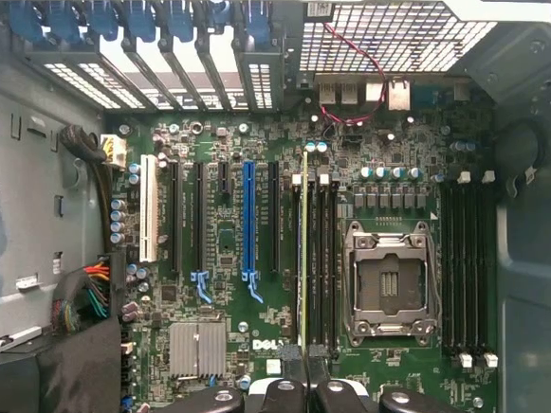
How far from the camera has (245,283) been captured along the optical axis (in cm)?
30.9

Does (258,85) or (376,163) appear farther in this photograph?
(376,163)

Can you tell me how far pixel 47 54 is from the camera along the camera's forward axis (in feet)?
0.699

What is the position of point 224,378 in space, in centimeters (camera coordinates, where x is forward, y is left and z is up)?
(30.3, 4.2, -14.2)

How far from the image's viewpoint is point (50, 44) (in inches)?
8.28

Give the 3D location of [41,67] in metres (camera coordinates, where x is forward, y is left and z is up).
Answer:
(0.227, 0.140, 0.083)

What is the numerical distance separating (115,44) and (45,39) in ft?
0.122

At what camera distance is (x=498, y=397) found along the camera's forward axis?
0.299 metres

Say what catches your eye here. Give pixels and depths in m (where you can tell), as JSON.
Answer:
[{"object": "CPU socket", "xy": [387, 284], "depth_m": 0.304}, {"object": "ram", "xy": [305, 252]}]

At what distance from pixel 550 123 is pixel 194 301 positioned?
29.4 cm

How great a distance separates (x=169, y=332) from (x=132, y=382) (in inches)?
2.03

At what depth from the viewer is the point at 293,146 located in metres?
0.316

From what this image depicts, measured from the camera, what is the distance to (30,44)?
0.692 feet

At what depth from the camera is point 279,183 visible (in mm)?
310

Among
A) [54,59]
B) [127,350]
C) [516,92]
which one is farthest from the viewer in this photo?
[127,350]

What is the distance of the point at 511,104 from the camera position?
28.4cm

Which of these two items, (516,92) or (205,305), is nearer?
(516,92)

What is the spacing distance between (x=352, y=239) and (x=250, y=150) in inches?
4.44
